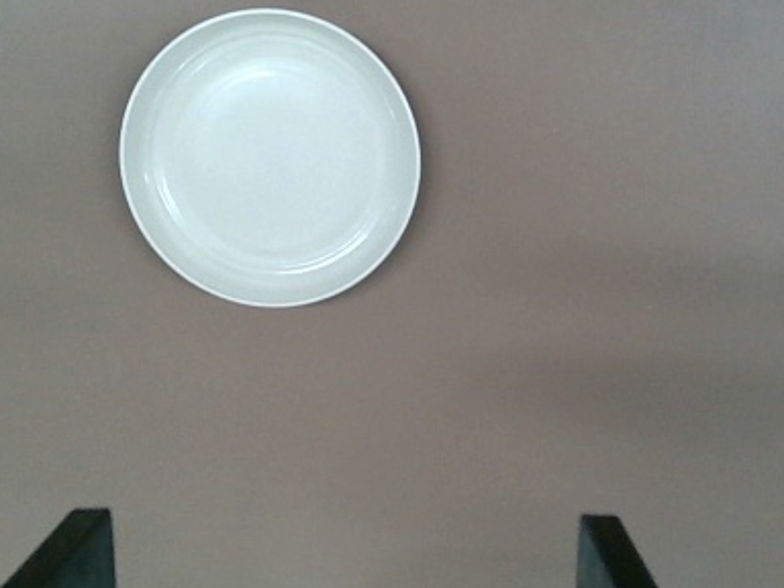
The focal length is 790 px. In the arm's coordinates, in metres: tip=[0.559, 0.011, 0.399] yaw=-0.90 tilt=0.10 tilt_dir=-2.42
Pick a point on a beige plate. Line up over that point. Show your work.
Beige plate: at (272, 158)
Where the gripper would land: (380, 211)
Gap right in the picture ~ -0.073 m
Gap up in the picture ~ 0.036 m
Picture right, in the arm's axes = (cos(yaw), sin(yaw)) = (cos(-0.90), sin(-0.90)) = (0.622, -0.783)
Picture up, in the arm's axes = (-sin(yaw), cos(yaw)) = (0.783, 0.622)
Move = gap right * picture right + gap up * picture up = -0.073 * (0.622, -0.783) + 0.036 * (0.783, 0.622) = (-0.017, 0.080) m
Target = tip + move = (0.559, 0.011) + (-0.017, 0.080) = (0.542, 0.091) m
Length of the move = sqrt((-0.017)**2 + 0.080**2) = 0.082 m
Already lined up (within 0.02 m)? 0.082 >= 0.02, so no
